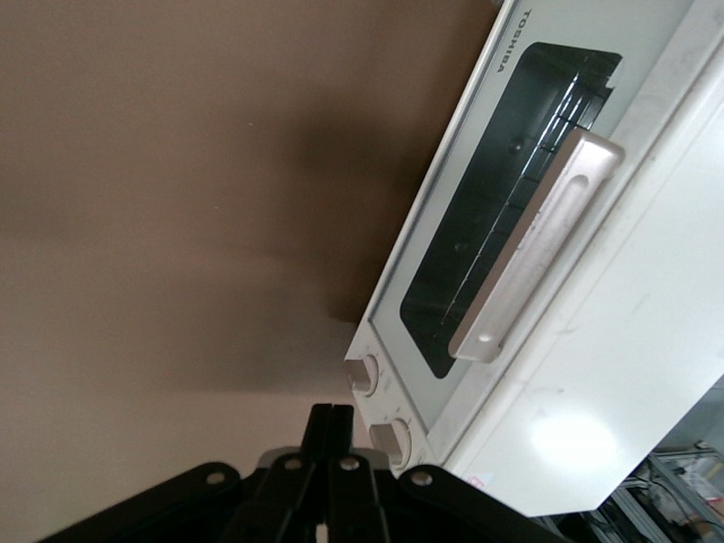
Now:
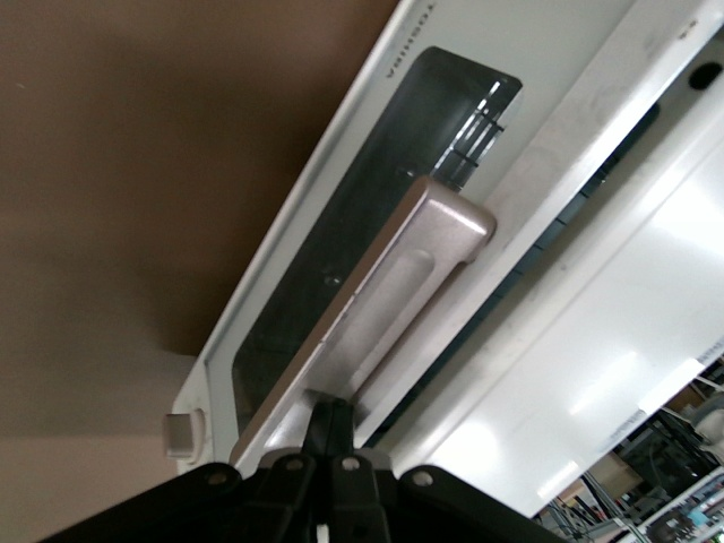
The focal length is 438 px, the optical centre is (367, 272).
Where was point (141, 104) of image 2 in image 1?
[322, 123]
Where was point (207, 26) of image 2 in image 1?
[363, 61]
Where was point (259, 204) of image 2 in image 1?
[401, 189]
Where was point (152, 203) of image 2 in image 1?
[327, 196]
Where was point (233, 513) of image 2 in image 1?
on the gripper
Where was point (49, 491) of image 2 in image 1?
[252, 441]
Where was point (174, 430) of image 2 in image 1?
[354, 370]
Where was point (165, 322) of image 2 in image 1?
[334, 293]
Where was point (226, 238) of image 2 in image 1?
[378, 219]
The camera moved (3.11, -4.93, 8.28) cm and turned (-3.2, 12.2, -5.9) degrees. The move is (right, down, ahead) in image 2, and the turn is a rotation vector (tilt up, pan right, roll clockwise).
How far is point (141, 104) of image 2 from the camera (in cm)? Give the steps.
Match in image 1: (322, 123)
Lens distortion: small
Without the rotation = (322, 123) rotated by (3.2, -12.2, 5.9) degrees = (240, 79)
Parallax in x = 240 - 141 = 99 px
Pixels from centre = 240 - 367 = -127 px
Depth = (focal length * move right - pixels from centre * move ahead) / parallax = (438 * 3.11 - (-127) * 8.28) / 99 = (1362.18 - (-1051.56)) / 99 = 2413.74 / 99 = 24.4 cm
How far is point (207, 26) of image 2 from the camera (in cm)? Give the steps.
Match in image 1: (363, 61)
Lens distortion: small
Without the rotation = (363, 61) rotated by (3.2, -12.2, 5.9) degrees = (291, 21)
Parallax in x = 291 - 207 = 84 px
Pixels from centre = 291 - 367 = -76 px
Depth = (focal length * move right - pixels from centre * move ahead) / parallax = (438 * 3.11 - (-76) * 8.28) / 84 = (1362.18 - (-629.28)) / 84 = 1991.46 / 84 = 23.7 cm
